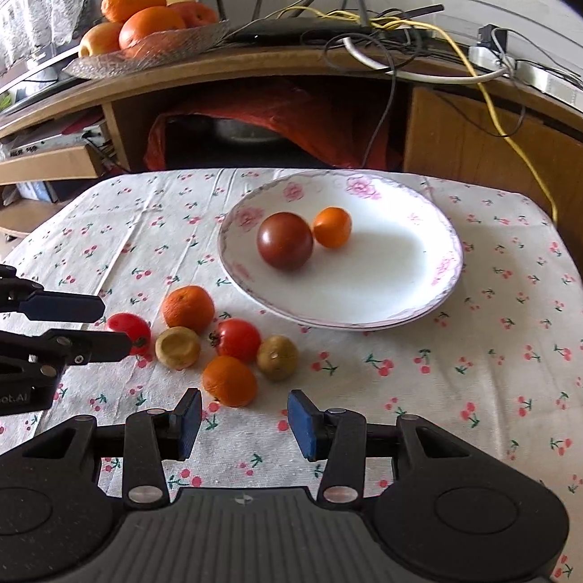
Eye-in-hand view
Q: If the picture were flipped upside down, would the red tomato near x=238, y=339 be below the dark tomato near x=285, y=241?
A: No
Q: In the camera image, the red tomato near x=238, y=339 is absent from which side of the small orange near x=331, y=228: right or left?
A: Right
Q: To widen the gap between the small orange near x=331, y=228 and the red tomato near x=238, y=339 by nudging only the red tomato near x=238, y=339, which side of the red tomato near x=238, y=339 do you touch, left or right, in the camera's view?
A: Right
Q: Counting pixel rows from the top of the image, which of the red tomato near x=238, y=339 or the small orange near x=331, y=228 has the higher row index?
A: The red tomato
